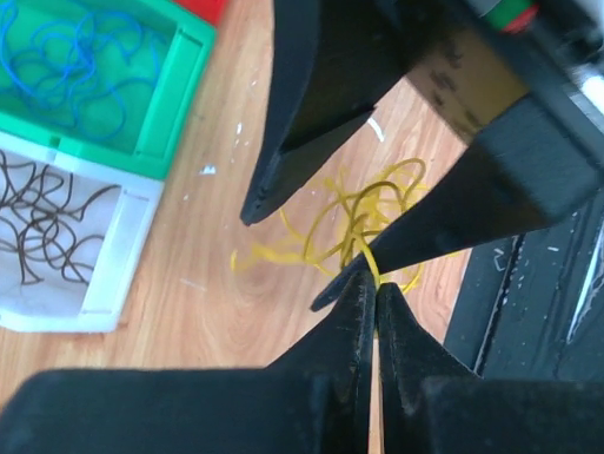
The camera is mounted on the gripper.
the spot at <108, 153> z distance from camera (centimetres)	36.5
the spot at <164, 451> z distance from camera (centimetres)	3.3
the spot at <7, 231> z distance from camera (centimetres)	42.9
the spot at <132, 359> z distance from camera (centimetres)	43.9
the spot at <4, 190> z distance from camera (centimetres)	41.6
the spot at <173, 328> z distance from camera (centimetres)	43.5
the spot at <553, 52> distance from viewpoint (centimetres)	8.3
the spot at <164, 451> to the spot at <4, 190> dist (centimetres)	44.0
